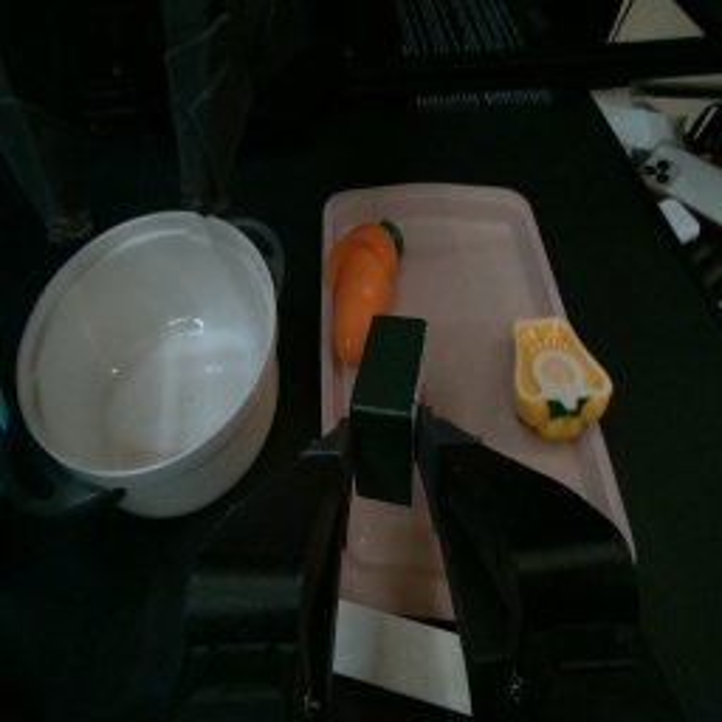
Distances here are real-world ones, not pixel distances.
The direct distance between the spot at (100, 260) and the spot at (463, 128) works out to 10.7 inches.
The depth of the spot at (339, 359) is 10.0 inches.
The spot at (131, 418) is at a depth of 9.2 inches.
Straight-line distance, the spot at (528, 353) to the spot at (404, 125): 7.4 inches.
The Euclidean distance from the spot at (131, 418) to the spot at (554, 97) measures 14.7 inches.
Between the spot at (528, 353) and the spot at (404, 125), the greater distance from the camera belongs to the spot at (404, 125).
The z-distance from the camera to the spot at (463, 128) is 13.9 inches.
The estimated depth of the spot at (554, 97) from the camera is 14.8 inches.
